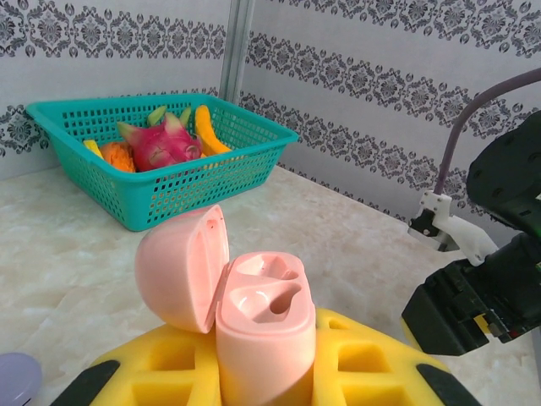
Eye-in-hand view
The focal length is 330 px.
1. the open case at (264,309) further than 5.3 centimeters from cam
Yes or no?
Yes.
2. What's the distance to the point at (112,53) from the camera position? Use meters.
0.539 meters.
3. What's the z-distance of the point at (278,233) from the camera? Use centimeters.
50.1 centimeters.
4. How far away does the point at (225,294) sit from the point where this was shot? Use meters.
0.073 meters.
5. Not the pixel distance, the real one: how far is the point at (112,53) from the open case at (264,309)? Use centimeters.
59.2 centimeters.
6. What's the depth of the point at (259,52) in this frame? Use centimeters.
74.6 centimeters.
